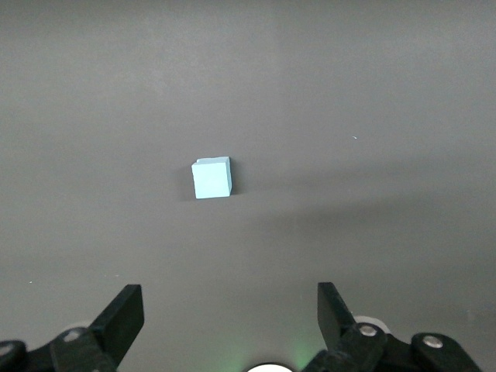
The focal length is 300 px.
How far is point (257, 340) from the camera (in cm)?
65.6
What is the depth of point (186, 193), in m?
0.576
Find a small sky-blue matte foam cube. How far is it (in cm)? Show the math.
Location: (211, 170)
Opposite edges: (194, 179), (230, 176)
Size in the image = sqrt((230 - 194)^2 + (179 - 176)^2) = 36 px
Real size ≈ 6.1 cm
Distance = focal length * real size / size in the image = 300 * 6.1 / 36 = 50.8 cm
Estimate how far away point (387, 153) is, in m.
0.548
